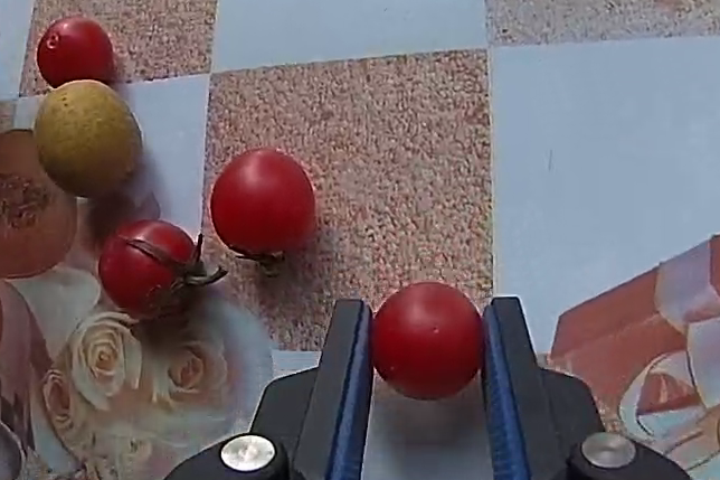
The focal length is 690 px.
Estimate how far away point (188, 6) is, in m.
0.165
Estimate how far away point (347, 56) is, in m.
0.153
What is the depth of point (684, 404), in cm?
12.2
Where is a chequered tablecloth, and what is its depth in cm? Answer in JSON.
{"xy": [608, 113], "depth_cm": 13.8}
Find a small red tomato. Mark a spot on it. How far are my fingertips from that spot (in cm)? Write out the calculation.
Where the fingertips would meet: pixel (428, 339), depth: about 12.9 cm
Small red tomato: pixel (427, 340), depth: about 11.0 cm
Forward = object depth - fingertip depth = 11.0 - 12.9 = -1.9 cm
Right of the fingertips: about 0.0 cm
Down from the fingertips: about -0.5 cm
Straight-line distance = sqrt(forward^2 + right^2 + down^2) = sqrt((-1.9)^2 + 0.0^2 + (-0.5)^2) = 2.0 cm
